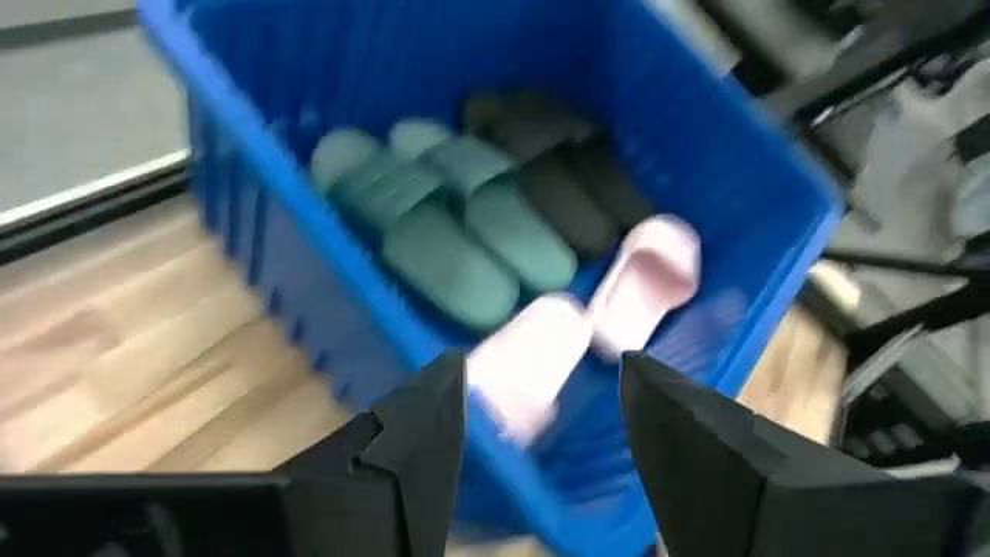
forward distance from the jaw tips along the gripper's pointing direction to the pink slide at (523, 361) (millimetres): 304
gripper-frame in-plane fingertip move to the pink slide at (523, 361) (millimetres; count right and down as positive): (10, 164)
